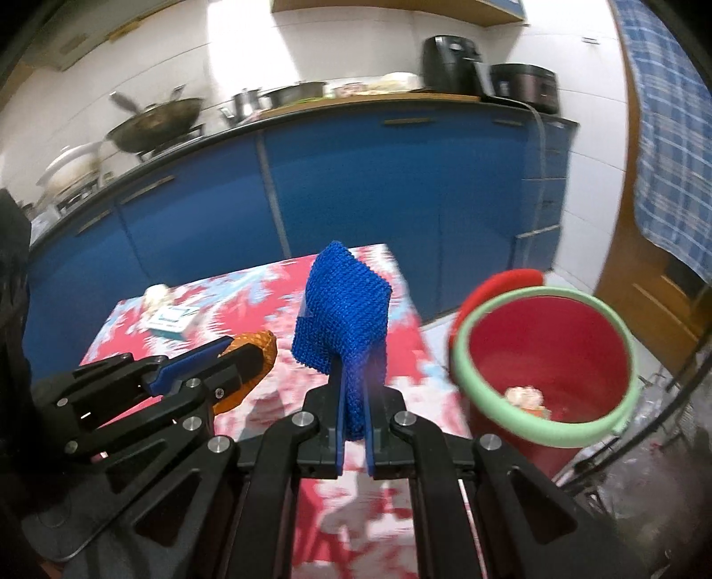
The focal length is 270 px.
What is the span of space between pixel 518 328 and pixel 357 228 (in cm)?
46.6

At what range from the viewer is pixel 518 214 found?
84.4 centimetres

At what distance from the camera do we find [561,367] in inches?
12.65

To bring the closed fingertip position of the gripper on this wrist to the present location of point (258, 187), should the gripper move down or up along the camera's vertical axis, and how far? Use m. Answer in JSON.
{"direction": "up", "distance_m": 0.276}

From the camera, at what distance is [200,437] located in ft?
0.220

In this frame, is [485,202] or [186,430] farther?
[485,202]

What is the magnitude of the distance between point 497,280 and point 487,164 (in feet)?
1.660

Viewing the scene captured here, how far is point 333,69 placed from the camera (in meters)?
0.795

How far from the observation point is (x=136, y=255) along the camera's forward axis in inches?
20.08

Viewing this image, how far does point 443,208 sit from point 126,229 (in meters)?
0.849

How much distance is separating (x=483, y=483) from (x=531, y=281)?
46.8 cm

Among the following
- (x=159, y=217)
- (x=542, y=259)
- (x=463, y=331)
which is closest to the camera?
(x=463, y=331)

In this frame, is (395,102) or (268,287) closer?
(268,287)

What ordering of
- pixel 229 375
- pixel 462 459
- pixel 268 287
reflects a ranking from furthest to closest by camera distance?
1. pixel 268 287
2. pixel 229 375
3. pixel 462 459

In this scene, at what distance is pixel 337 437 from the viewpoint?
2.85 inches

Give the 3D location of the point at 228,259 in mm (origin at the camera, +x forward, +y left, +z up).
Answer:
(613, 304, 86)

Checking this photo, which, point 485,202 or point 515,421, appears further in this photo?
point 485,202

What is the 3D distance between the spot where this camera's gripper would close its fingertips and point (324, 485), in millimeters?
104

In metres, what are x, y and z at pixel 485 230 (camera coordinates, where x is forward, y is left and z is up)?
(0.829, -0.448, 0.221)

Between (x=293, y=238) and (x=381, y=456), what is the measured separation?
625mm

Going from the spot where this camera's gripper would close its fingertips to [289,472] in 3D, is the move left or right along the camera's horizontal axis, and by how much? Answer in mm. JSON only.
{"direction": "left", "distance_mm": 18}

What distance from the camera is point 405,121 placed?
1.813ft

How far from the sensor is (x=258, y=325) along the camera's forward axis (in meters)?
0.310

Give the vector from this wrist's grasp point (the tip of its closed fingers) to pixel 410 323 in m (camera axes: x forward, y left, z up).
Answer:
(0.144, -0.057, 0.008)

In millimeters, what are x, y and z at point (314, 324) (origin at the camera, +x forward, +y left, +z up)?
(113, 16, -12)

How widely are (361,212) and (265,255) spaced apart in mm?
261

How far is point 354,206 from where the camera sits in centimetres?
64.9
